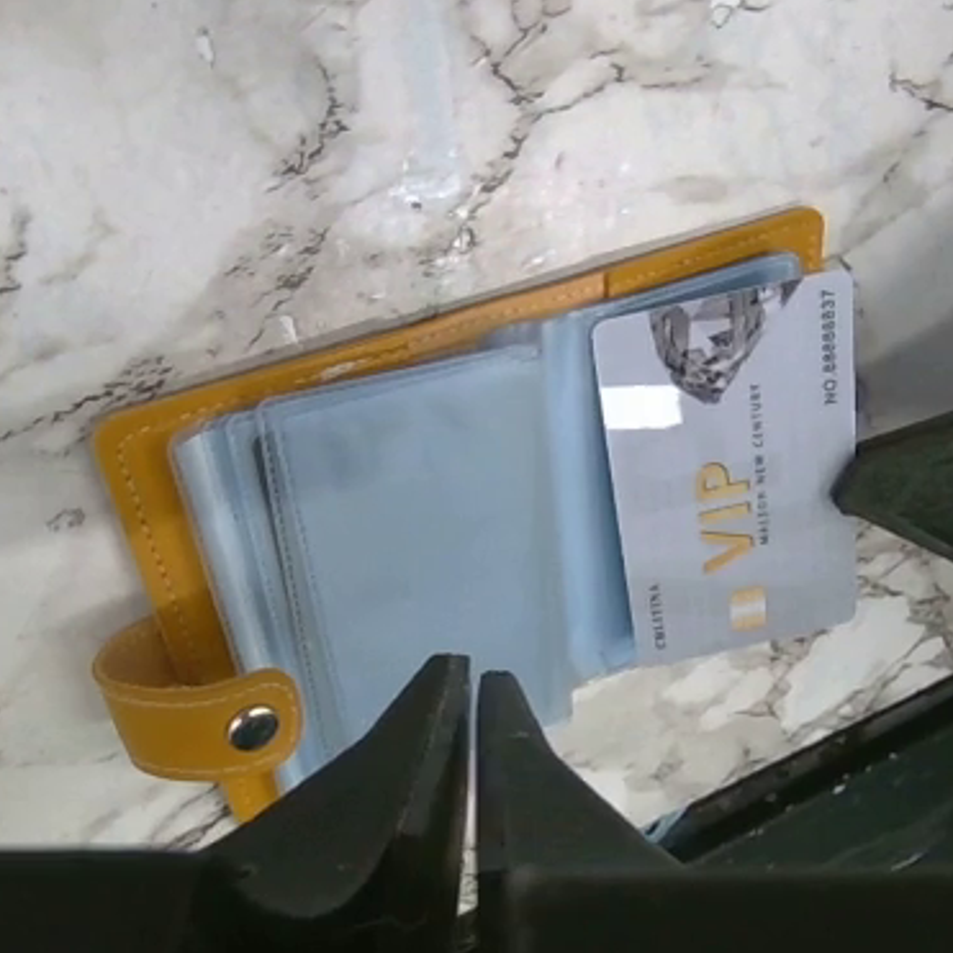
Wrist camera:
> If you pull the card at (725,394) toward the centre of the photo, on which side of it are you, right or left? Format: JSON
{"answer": "left"}
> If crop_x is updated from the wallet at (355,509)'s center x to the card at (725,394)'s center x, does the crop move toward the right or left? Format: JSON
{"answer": "right"}
